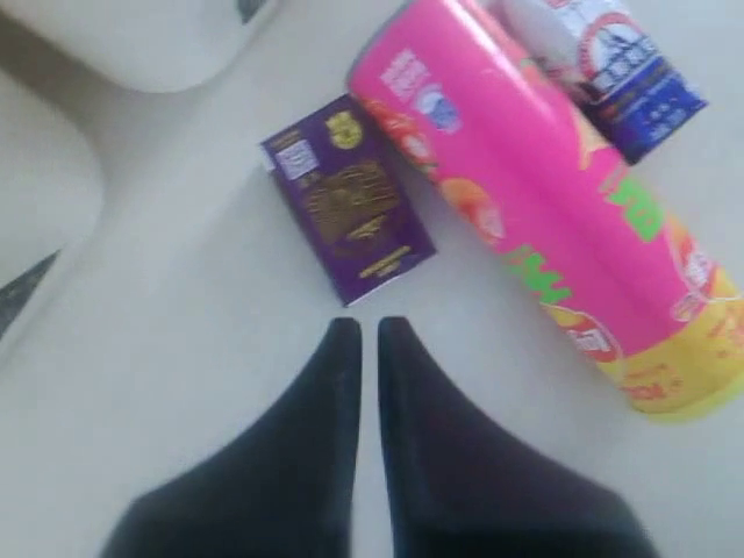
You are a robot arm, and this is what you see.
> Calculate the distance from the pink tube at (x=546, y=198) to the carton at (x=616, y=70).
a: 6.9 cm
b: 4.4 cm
a
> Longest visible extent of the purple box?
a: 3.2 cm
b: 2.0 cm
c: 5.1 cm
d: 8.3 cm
d
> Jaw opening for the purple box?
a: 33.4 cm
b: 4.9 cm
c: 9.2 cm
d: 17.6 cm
b
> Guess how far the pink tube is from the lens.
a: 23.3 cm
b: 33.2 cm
a
